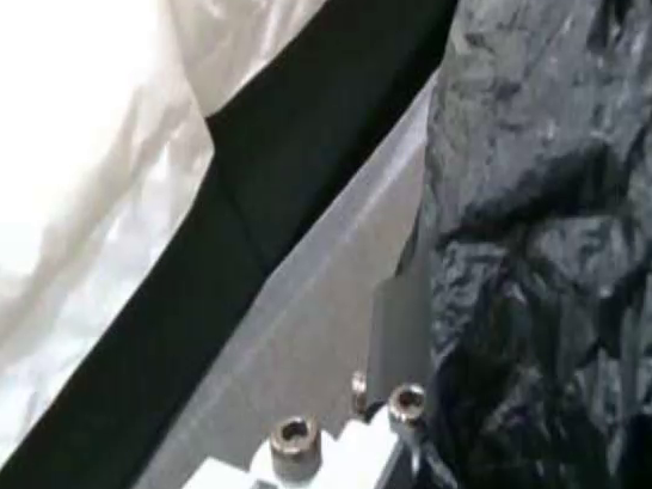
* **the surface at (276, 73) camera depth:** 53.6cm.
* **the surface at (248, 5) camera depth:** 45.4cm.
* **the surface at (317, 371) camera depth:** 55.0cm.
